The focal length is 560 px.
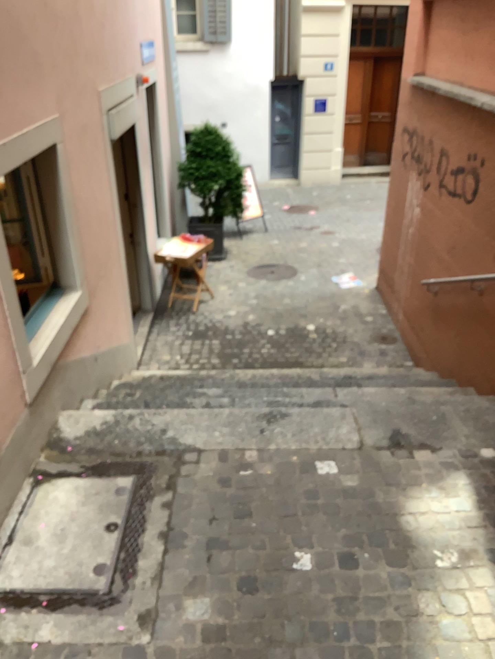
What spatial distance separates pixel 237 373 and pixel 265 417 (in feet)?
4.84

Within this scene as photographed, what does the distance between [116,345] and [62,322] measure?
1.22 metres

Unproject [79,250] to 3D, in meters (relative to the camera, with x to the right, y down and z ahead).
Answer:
(-1.22, -0.53, 4.09)

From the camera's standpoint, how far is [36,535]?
2.46 meters

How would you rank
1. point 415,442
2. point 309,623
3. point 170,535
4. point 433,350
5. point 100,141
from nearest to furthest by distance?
1. point 309,623
2. point 170,535
3. point 415,442
4. point 100,141
5. point 433,350

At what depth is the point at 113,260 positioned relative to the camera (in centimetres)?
448

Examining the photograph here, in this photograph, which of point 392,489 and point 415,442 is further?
point 415,442

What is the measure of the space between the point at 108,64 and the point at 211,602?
4.12 meters

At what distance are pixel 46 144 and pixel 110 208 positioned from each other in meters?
1.33

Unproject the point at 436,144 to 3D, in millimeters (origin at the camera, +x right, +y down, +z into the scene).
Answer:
(1539, -1451, 4523)

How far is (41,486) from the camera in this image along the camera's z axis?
273 cm

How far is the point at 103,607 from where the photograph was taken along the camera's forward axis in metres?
2.14

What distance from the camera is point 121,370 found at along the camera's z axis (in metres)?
4.67

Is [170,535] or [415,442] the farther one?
[415,442]

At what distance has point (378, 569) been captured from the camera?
7.49 feet

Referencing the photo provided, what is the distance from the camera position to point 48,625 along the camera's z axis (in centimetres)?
207

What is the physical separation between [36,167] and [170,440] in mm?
1797

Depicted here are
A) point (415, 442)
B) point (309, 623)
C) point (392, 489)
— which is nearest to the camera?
point (309, 623)

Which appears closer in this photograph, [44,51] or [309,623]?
[309,623]

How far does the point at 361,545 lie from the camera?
94.2 inches

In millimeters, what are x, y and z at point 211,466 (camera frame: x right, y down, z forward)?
(-182, 747, 2887)

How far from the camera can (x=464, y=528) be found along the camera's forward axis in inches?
97.6

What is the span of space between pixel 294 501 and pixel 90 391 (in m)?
1.92
